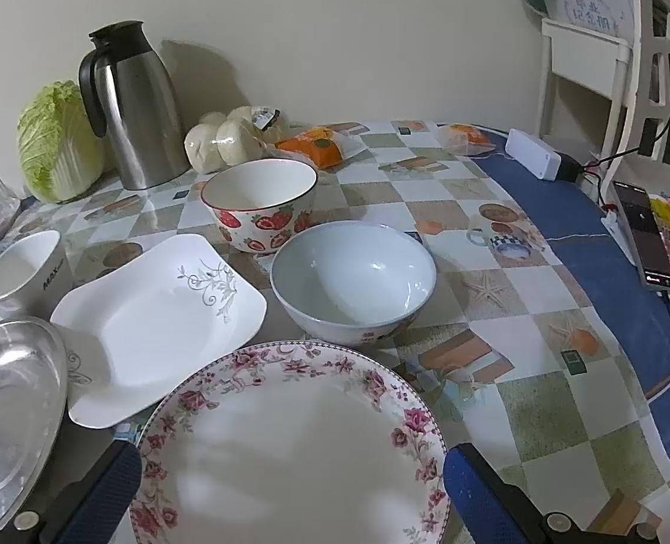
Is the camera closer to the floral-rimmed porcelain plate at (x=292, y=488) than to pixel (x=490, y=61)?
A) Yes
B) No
A

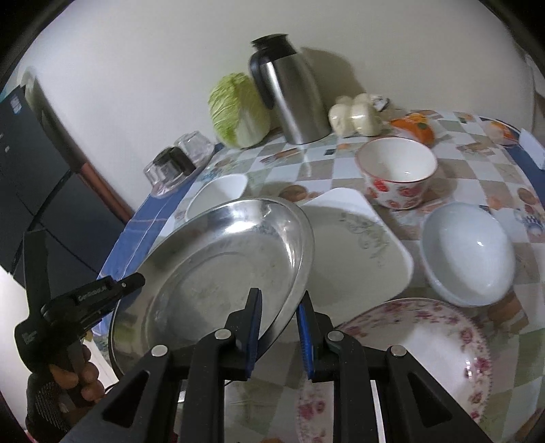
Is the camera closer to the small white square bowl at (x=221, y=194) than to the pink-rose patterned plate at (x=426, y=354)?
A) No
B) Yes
A

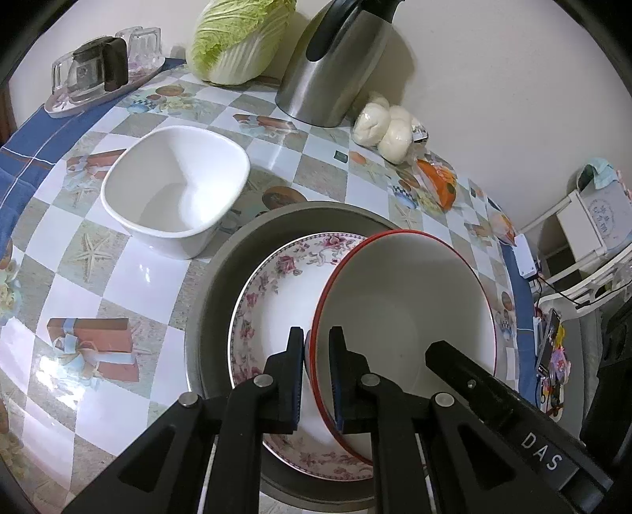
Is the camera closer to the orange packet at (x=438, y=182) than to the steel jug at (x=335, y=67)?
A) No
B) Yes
A

